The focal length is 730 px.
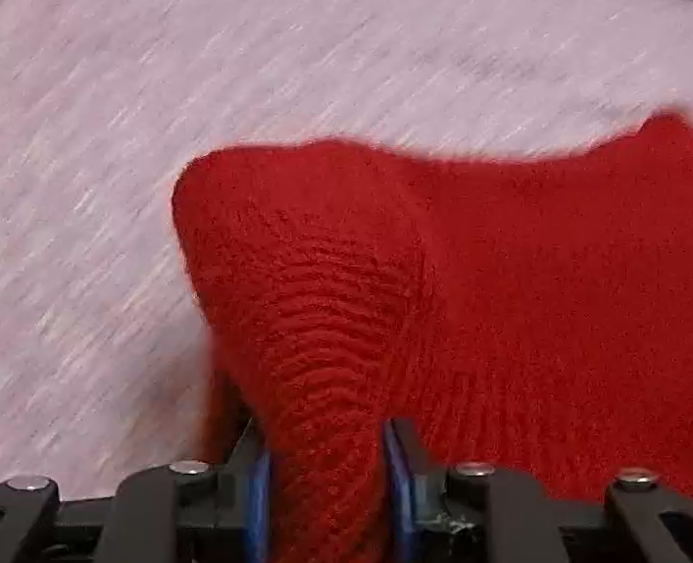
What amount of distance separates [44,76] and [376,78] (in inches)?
7.91

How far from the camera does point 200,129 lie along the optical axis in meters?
0.36

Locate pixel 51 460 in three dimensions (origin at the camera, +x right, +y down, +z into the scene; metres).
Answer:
(-0.098, 0.060, 0.227)

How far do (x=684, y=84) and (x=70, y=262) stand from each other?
1.687 feet

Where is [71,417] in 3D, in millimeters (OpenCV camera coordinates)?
(-96, 48, 240)

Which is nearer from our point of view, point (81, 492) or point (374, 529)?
point (374, 529)

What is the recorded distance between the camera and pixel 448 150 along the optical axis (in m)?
0.41

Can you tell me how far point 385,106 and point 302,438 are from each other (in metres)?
0.32

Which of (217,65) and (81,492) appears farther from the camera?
(217,65)

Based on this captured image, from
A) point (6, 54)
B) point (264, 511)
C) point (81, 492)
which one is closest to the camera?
point (264, 511)

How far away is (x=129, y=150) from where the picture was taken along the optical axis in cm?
34.2

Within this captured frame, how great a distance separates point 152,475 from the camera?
0.10 metres

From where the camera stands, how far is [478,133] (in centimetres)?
43.2

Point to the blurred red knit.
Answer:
(530, 286)

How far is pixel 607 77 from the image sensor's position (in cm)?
53.3

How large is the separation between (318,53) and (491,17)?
17.9 cm

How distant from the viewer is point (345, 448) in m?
0.13

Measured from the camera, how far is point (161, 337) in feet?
0.89
